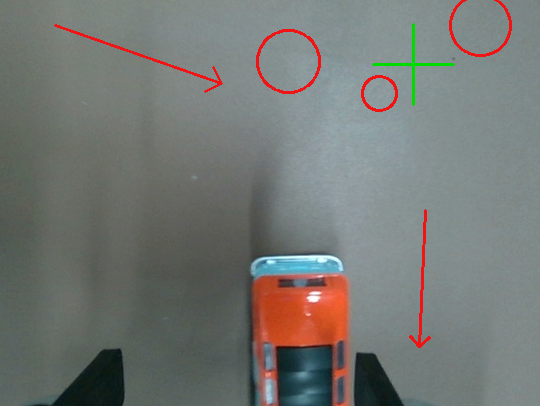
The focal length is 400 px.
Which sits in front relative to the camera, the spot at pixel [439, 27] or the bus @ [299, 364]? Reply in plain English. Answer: Of the spot at pixel [439, 27] and the bus @ [299, 364], nearest the camera position is the bus @ [299, 364].
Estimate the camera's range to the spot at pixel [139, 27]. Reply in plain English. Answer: The spot at pixel [139, 27] sits 8.7 inches from the camera.
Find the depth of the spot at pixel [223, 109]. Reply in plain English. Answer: Along the camera's viewing axis, the spot at pixel [223, 109] is 8.9 inches out.
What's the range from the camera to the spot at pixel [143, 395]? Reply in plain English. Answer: From where the picture was taken, the spot at pixel [143, 395] is about 9.5 inches away.
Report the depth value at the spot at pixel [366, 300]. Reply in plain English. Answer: The picture puts the spot at pixel [366, 300] at a depth of 9.5 inches.
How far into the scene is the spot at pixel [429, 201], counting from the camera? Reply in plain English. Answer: The distance between the lens and the spot at pixel [429, 201] is 9.3 inches.
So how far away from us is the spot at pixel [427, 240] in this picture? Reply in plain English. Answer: The distance between the lens and the spot at pixel [427, 240] is 9.4 inches.
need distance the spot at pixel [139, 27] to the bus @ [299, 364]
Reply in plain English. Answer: The distance separating the spot at pixel [139, 27] and the bus @ [299, 364] is roughly 7.8 inches.
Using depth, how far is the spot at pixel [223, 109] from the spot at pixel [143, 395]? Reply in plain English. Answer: distance from the spot at pixel [223, 109] to the spot at pixel [143, 395] is roughly 7.2 inches
